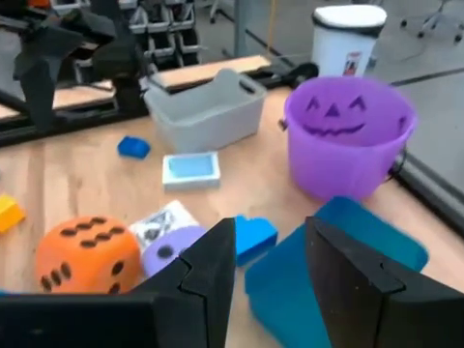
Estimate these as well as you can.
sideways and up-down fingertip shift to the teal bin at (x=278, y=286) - Right by 0.038 m, then down by 0.203 m
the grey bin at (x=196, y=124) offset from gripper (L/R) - Left by 0.079 m
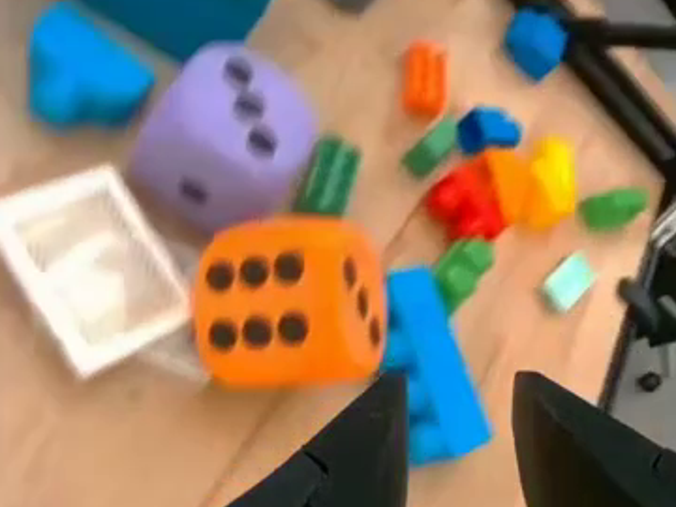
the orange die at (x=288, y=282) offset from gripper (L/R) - Left by 0.062 m
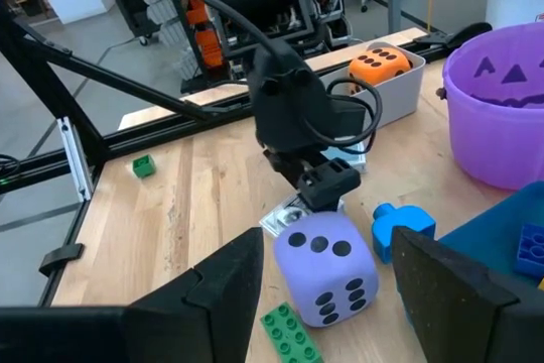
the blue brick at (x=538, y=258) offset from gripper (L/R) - Right by 0.214 m
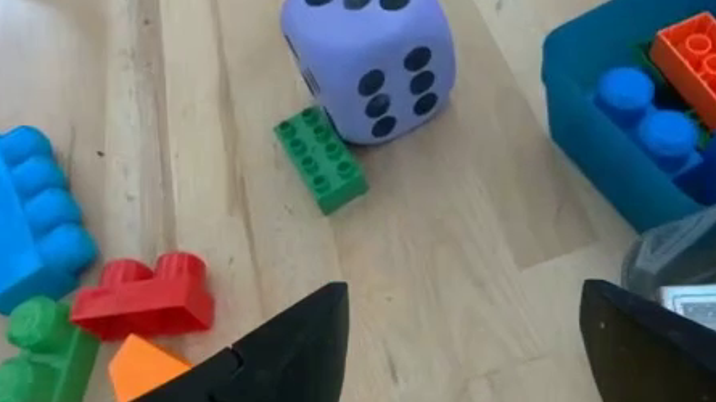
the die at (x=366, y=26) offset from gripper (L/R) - Left by 0.035 m
